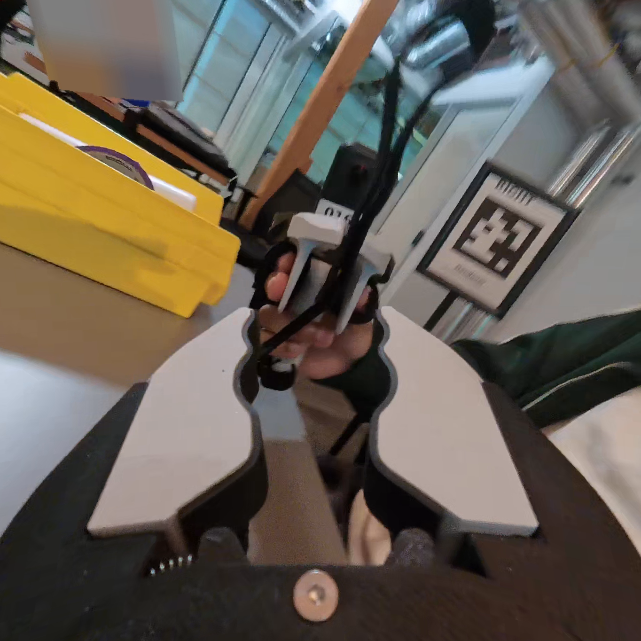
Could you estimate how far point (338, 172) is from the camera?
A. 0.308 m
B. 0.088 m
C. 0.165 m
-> A
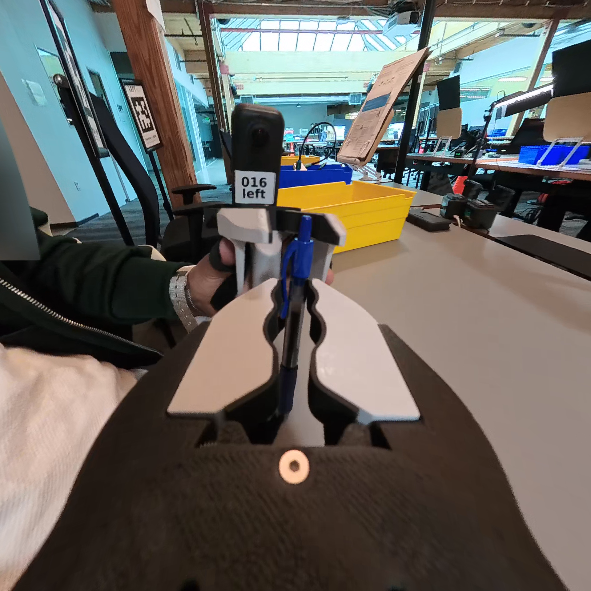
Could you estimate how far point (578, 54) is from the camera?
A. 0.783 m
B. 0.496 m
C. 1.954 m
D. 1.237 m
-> D
